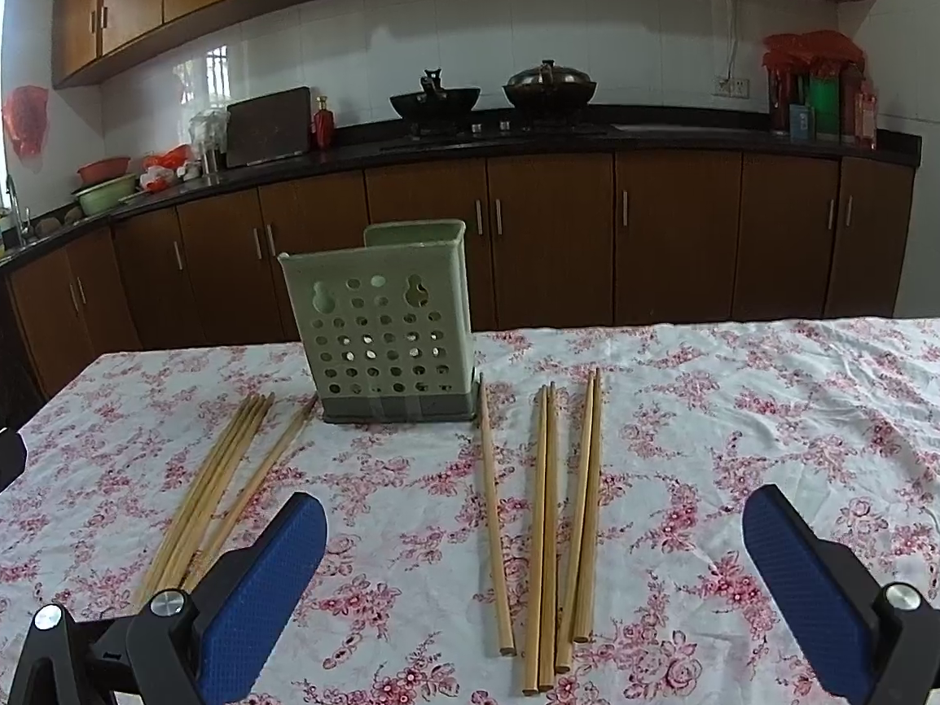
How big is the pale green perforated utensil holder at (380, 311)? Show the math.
True span ≈ 15.0 cm
Edges: (370, 227), (384, 421)
Span in pixels = √((384 − 370)² + (421 − 227)²) = 195 px
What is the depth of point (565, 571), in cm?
24.7
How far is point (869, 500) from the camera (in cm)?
26.3
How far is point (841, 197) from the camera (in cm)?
140.0
